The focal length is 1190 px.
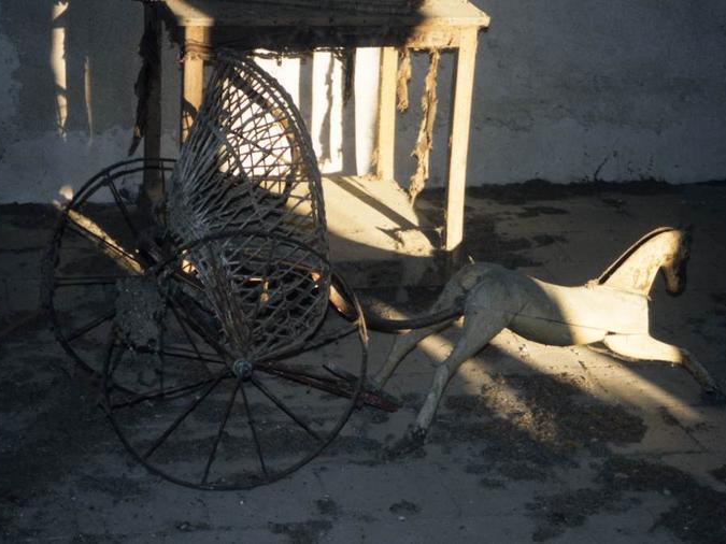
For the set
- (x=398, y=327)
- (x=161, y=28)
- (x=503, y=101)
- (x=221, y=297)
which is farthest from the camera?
(x=503, y=101)

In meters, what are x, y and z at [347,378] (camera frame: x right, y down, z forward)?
(-0.09, 0.66, 7.31)

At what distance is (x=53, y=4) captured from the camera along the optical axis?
9.78 m

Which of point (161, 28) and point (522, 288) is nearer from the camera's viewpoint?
point (522, 288)

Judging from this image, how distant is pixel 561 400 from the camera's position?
7704 mm

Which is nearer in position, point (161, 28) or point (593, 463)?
point (593, 463)

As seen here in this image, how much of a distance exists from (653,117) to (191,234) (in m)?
6.22

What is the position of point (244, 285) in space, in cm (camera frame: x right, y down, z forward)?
(-74, 8, 748)

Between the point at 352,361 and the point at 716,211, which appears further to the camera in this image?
the point at 716,211

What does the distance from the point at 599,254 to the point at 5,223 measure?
497cm

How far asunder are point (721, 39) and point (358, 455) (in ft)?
21.3

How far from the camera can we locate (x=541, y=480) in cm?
682

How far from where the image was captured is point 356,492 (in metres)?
6.62

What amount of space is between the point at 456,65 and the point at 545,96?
285 centimetres

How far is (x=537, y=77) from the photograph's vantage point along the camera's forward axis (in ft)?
36.3

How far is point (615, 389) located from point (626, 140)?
4.22m

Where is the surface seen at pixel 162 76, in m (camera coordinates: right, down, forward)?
(-1.69, -1.65, 10.08)

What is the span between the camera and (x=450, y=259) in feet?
29.7

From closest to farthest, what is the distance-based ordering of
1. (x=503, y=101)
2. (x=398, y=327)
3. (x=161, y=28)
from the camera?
(x=398, y=327), (x=161, y=28), (x=503, y=101)

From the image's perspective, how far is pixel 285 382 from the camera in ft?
25.6

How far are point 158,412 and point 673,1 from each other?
21.7 ft

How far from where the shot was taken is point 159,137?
931 centimetres

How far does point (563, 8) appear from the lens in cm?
1091
